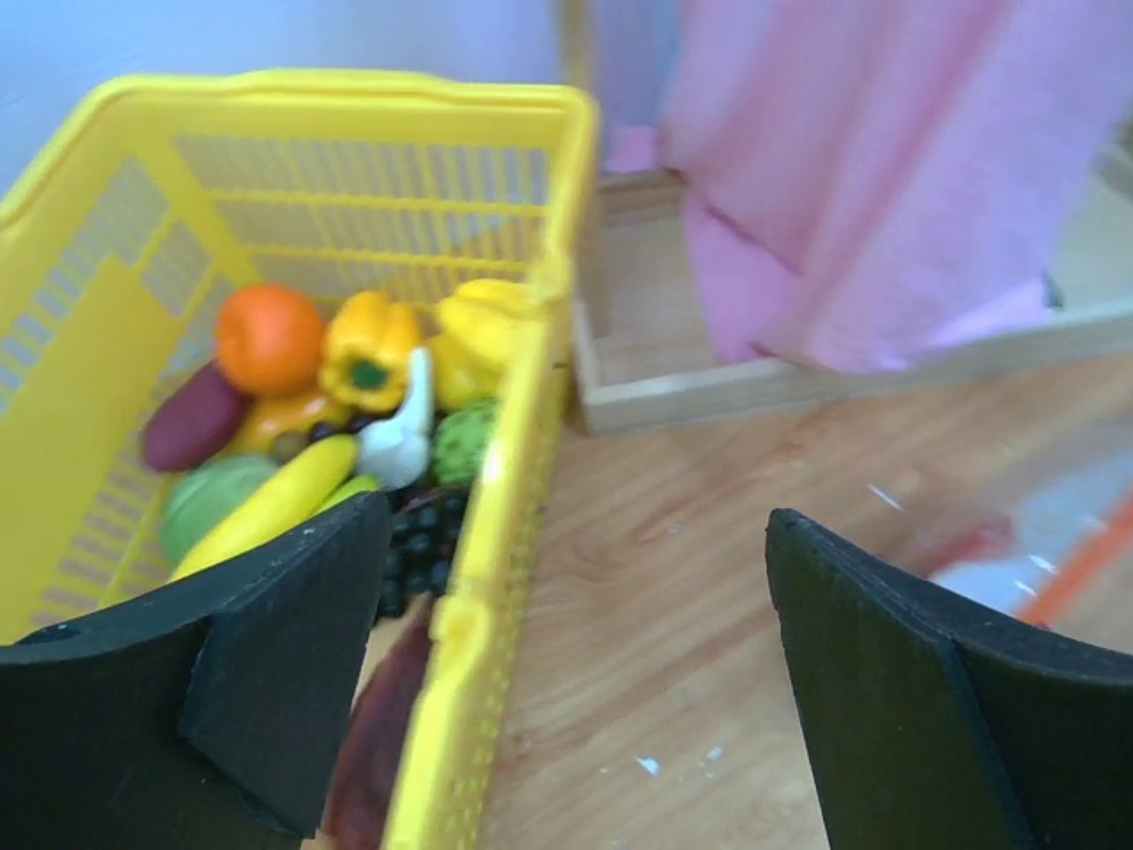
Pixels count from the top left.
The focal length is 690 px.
If you measured straight from the yellow basket at pixel column 183, row 190 to the yellow-orange pepper at pixel column 376, row 332 with a ruler, what would you get (millimeters)? No need to be exact. Number only. -> 162
How wide is the yellow-orange pepper at pixel column 376, row 332 where the fingers would close on it (millimeters)? No need to be exact. Number only. -> 60
What's the real length of the yellow-orange pepper at pixel column 376, row 332, longest dimension (millimeters)? No need to be exact. Number only. -> 88
